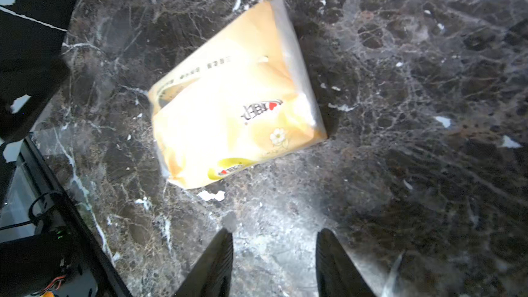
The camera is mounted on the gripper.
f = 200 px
how far left right up down to get on the pale yellow tissue pack at pixel (x=236, y=113)
I need it in cm. Roughly is fine. Say it as you would aloud.

Left by two centimetres and up by four centimetres

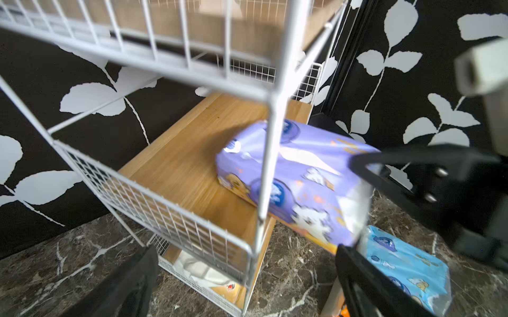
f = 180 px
how far left right up down to get on the blue pack at pixel (x=415, y=270)
I need it in cm. Roughly is fine. Say it as you would aloud.

Right by thirty-three centimetres and down by twenty-six centimetres

